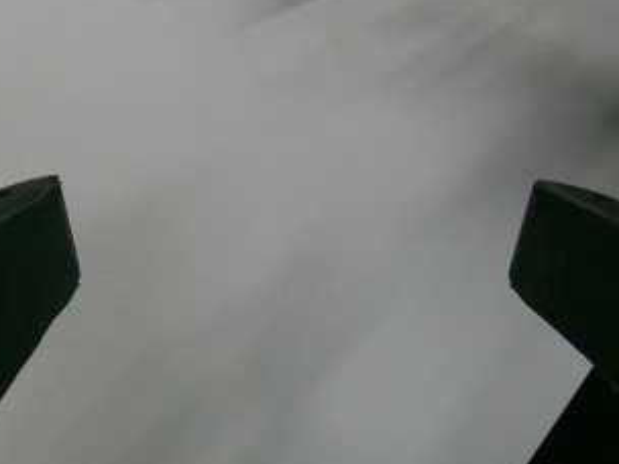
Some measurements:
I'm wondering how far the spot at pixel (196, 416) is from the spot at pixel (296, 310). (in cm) Estimated: 5.6 cm.
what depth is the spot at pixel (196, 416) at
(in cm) About 15.2 cm from the camera.
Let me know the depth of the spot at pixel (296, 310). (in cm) 18.2 cm, roughly.
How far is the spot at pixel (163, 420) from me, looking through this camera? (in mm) That's 149 mm.
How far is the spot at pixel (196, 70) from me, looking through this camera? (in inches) Roughly 9.9 in.
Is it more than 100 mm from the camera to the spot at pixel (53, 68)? Yes
